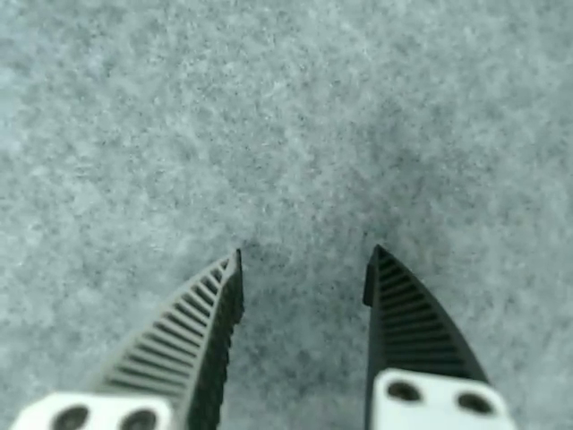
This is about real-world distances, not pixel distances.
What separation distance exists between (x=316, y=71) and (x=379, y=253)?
56 millimetres

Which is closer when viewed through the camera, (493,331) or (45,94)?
(45,94)

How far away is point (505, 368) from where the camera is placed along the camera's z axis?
0.454ft

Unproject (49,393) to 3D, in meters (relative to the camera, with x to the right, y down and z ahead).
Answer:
(-0.065, 0.048, 0.111)

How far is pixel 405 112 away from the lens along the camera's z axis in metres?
0.125

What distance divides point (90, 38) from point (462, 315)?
0.452 ft

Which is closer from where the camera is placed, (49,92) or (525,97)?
(49,92)

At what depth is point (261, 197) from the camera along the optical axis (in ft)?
0.388

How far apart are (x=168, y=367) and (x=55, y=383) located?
51mm

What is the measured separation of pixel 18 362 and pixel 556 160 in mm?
176

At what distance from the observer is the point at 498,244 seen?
134 mm

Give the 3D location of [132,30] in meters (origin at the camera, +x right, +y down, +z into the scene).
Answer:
(-0.041, -0.050, 0.108)

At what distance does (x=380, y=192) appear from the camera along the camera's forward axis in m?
0.125

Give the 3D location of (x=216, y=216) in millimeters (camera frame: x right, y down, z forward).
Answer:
(-20, -1, 116)

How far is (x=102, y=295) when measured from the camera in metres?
0.112

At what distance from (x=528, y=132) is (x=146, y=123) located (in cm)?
12.1

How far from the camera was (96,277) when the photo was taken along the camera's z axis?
11.1 cm

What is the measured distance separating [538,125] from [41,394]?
0.565 feet

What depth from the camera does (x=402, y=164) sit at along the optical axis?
126 millimetres

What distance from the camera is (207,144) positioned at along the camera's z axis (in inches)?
4.50
